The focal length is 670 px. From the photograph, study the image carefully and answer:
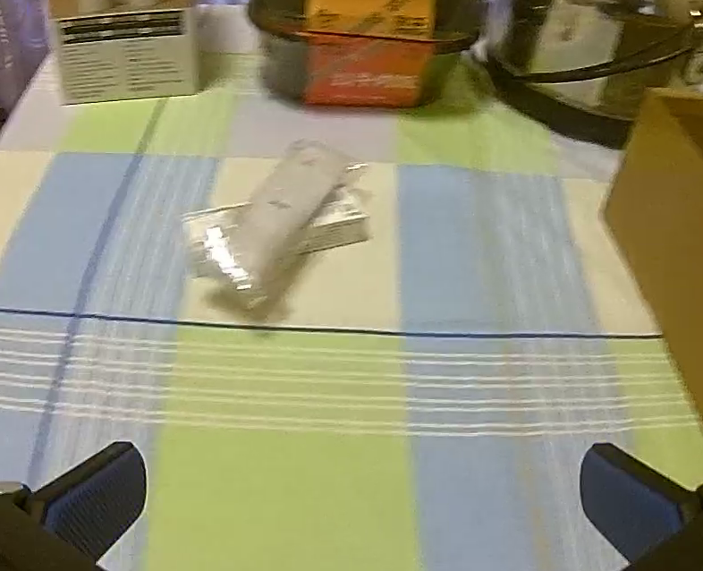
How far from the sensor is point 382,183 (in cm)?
52.6

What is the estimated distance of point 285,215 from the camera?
434mm

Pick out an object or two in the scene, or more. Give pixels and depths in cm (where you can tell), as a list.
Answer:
- steel kettle (611, 3): 51.0 cm
- small flat carton (338, 222): 46.0 cm
- checked tablecloth (280, 432): 37.5 cm
- clear wrapped packet (217, 244)
- orange sleeve (369, 3): 49.3 cm
- white tube (280, 213): 43.3 cm

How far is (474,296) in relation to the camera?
0.456m

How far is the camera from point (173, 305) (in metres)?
0.429

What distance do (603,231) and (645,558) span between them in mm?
478

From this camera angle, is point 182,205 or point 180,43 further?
point 180,43

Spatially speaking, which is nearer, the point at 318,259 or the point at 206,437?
the point at 206,437

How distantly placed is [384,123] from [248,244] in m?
0.225

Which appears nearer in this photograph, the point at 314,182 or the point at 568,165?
the point at 314,182

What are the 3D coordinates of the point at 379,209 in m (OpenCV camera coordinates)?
(0.021, -0.058, 0.507)

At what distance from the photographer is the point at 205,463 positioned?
0.357 meters

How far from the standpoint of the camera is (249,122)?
1.851 feet

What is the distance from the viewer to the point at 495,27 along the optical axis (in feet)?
1.965

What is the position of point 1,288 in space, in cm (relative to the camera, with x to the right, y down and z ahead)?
(-24.5, 0.2, 42.2)

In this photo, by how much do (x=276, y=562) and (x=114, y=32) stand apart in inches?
17.34

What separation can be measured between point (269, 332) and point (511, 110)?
0.344m

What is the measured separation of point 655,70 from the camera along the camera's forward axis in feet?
1.739
